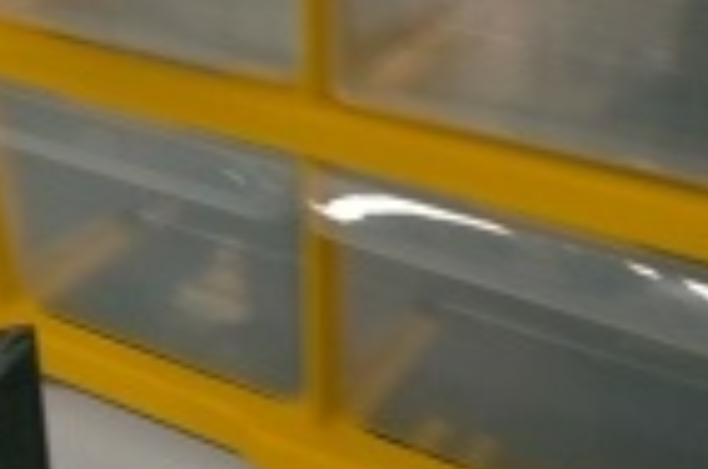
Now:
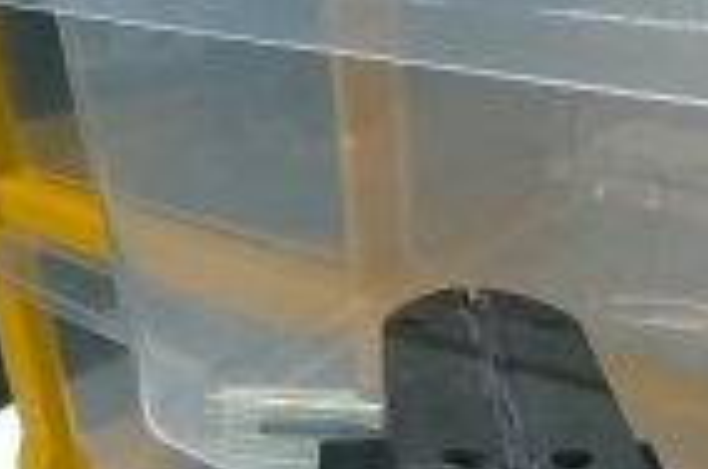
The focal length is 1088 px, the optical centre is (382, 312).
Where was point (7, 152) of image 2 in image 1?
out of view
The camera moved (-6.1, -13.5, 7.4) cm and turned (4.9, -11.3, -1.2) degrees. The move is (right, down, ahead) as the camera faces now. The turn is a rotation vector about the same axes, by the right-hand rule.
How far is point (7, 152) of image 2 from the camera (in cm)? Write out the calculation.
Same point in image 1: out of view, so can't triangulate
Estimated depth ≈ 27.2 cm
